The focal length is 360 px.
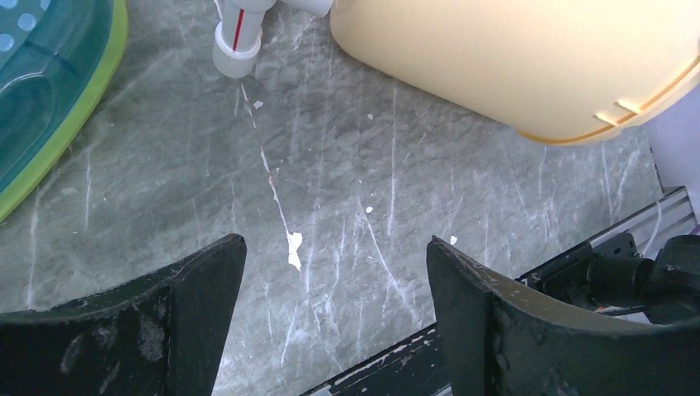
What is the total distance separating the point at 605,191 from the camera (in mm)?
506

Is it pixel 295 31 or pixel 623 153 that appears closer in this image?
pixel 295 31

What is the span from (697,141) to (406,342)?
1.895 ft

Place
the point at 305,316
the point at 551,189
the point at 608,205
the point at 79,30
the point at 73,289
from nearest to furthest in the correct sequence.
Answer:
1. the point at 79,30
2. the point at 73,289
3. the point at 305,316
4. the point at 551,189
5. the point at 608,205

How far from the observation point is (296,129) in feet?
1.082

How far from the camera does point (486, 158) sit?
1.377 feet

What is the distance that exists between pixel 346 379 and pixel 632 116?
0.322 metres

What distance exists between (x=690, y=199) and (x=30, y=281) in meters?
0.864

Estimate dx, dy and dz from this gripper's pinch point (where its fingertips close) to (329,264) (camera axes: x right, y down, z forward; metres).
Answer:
(-0.012, 0.042, 0.181)

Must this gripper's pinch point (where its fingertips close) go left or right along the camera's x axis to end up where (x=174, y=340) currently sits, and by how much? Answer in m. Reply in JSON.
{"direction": "left", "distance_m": 0.038}

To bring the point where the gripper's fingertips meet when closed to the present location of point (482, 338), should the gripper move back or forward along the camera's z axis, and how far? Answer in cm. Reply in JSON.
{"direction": "back", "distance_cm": 6.3}

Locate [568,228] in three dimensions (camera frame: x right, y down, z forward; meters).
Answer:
(0.289, 0.038, 0.466)

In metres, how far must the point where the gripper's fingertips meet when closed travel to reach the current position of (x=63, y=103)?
0.132

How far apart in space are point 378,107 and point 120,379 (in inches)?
13.19

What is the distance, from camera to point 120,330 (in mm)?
68

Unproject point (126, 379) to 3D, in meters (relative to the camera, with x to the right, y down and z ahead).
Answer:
(-0.045, 0.036, 0.070)

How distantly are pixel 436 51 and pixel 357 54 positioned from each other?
0.276 feet

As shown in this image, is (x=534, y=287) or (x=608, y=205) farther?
(x=608, y=205)

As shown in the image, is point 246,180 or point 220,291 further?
point 246,180

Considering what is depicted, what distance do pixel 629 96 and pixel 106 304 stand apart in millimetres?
333

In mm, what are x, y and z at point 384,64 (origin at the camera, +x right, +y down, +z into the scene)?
(32, -121, 318)

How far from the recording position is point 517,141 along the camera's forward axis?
17.51 inches

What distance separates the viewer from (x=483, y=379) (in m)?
0.086

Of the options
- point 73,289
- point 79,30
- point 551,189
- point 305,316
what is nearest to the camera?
point 79,30

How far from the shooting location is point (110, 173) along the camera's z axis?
267 mm

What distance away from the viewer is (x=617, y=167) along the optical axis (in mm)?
524

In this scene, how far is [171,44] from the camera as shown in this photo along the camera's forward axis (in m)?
0.293
